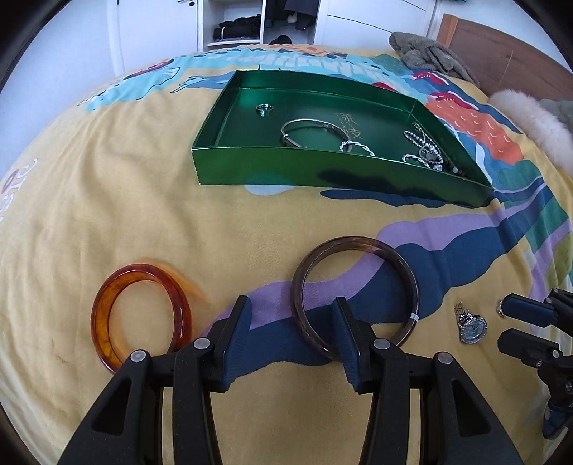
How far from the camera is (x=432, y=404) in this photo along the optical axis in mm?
48

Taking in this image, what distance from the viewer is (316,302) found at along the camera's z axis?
4.72 inches

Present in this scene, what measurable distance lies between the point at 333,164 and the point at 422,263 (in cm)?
9.5

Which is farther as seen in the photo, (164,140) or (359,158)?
(164,140)

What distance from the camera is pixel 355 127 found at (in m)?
0.228

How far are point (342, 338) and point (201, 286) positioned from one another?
0.082 metres

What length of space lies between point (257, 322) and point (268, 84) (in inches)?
12.48

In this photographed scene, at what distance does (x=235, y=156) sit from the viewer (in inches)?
5.40

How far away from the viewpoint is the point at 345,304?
0.105 meters

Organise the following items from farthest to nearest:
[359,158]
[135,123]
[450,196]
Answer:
[135,123] > [450,196] > [359,158]

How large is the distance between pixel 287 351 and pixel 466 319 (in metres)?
0.133

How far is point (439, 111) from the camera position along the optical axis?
0.327 m

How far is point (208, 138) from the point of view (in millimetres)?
161

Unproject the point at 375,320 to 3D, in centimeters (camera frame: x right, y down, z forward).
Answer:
(4.8, 4.4, 11.5)

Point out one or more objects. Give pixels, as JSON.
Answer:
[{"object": "grey towel", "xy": [426, 54]}, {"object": "wooden headboard", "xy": [501, 54]}]

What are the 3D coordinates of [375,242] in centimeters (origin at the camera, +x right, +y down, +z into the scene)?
(5.2, -0.1, 13.2)

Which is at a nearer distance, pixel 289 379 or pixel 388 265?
pixel 289 379

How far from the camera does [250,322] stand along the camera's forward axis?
108mm
